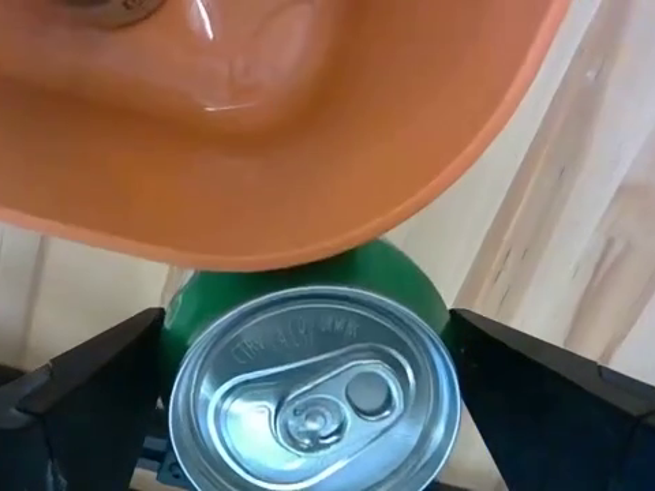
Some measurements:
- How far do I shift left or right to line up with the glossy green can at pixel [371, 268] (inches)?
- 0.4 inches right
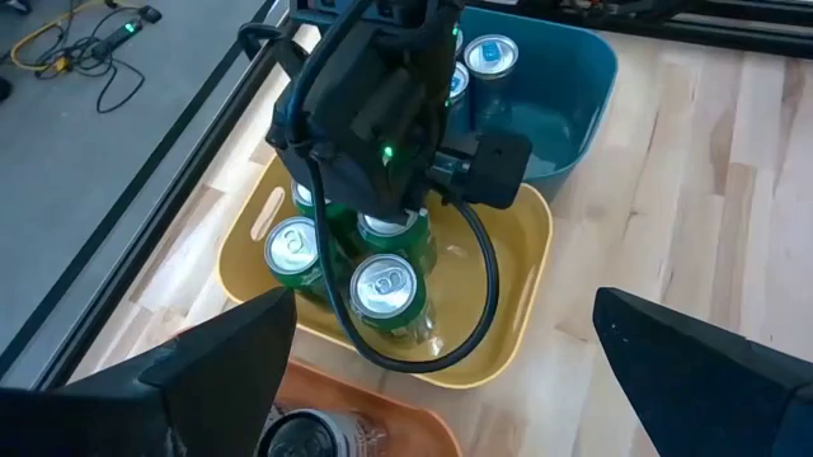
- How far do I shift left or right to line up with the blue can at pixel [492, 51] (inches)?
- 2.7 inches right
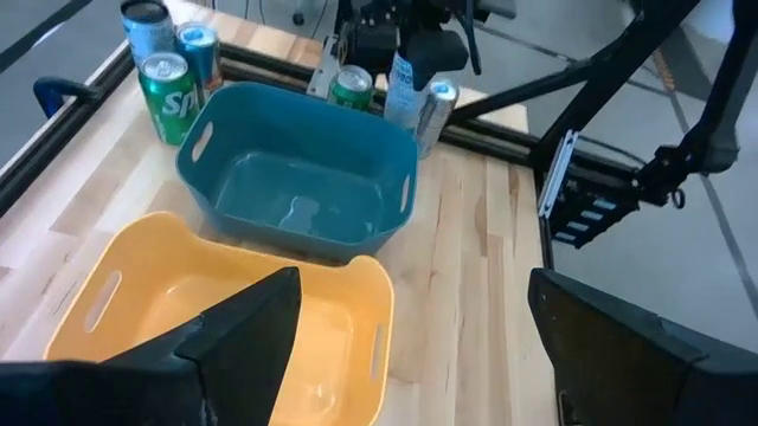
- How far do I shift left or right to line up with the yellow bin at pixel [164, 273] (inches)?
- 10.4 inches left
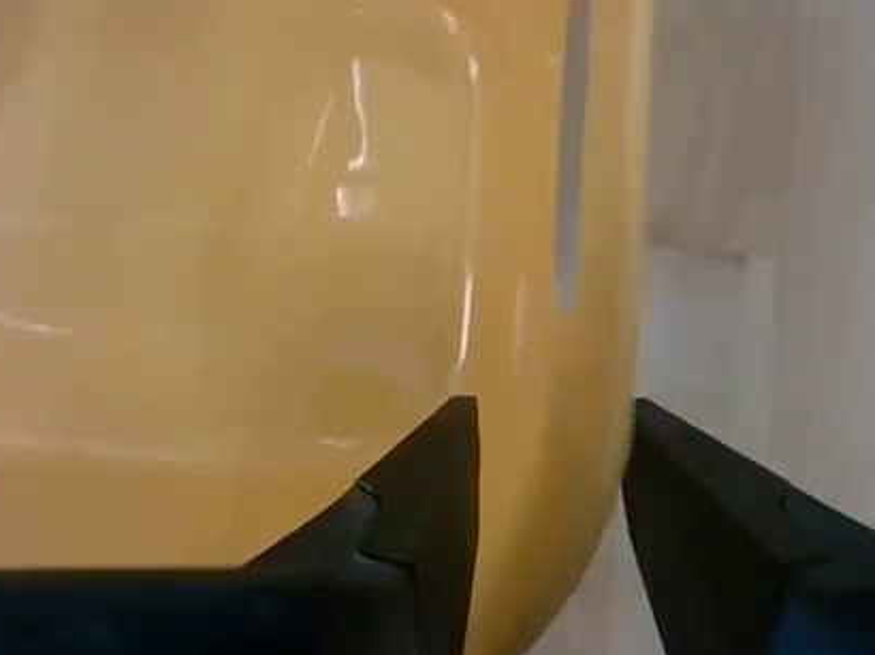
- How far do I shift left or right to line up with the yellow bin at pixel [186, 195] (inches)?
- 3.8 inches left
